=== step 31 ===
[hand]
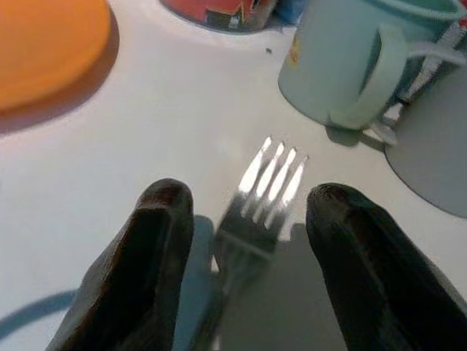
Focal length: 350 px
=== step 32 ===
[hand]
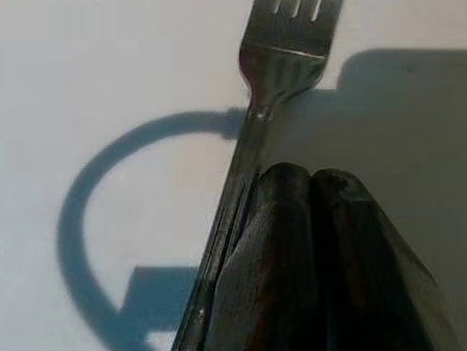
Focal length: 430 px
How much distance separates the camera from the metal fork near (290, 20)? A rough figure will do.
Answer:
The metal fork near (290, 20) appears at a camera distance of 5 inches.
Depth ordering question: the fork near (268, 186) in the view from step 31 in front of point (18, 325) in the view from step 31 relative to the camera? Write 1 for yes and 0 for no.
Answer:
0
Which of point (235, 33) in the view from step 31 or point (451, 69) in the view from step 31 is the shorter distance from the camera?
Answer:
Of point (235, 33) in the view from step 31 and point (451, 69) in the view from step 31, the lower depth value goes to point (451, 69) in the view from step 31.
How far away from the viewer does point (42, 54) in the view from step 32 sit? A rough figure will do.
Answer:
Along the camera's viewing axis, point (42, 54) in the view from step 32 is 5 inches out.
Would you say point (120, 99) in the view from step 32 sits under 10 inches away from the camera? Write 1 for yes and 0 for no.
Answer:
1
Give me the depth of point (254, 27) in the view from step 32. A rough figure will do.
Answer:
The depth at point (254, 27) in the view from step 32 is 5 inches.
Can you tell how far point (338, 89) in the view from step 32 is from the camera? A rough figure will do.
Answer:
The z-distance from the camera to point (338, 89) in the view from step 32 is 5 inches.
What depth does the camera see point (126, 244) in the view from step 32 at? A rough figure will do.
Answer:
The depth at point (126, 244) in the view from step 32 is 4 inches.
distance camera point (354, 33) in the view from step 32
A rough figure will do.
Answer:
Point (354, 33) in the view from step 32 is at a depth of 5 inches.
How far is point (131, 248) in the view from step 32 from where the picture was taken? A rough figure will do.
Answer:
The depth of point (131, 248) in the view from step 32 is 4 inches.
